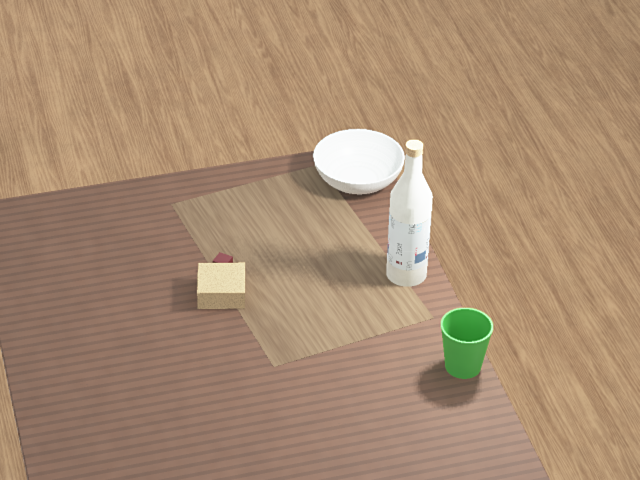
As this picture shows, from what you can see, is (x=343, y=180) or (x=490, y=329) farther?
(x=343, y=180)

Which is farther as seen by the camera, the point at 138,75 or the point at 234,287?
the point at 138,75

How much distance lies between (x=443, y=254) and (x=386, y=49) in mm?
964

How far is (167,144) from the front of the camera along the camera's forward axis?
16.171 ft

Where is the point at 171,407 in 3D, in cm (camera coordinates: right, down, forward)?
(-25.6, 28.9, 303.7)

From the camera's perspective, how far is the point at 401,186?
10.398ft

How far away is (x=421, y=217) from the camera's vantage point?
3.190 metres

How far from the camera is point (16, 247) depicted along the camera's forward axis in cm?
336.0

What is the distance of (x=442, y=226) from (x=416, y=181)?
4.988 feet

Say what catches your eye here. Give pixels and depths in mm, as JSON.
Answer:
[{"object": "cup", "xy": [465, 341], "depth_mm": 3134}, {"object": "bottle", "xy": [409, 222], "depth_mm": 3192}]

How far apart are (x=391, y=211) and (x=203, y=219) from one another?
423 mm

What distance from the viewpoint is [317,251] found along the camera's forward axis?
336.4 cm

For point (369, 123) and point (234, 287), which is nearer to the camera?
point (234, 287)

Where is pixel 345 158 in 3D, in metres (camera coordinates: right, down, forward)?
(0.052, -0.165, 3.571)

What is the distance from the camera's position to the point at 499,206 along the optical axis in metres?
4.739

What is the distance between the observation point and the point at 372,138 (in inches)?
140.55

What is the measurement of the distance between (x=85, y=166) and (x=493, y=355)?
4.251ft

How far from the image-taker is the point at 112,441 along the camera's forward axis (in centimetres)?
297.3
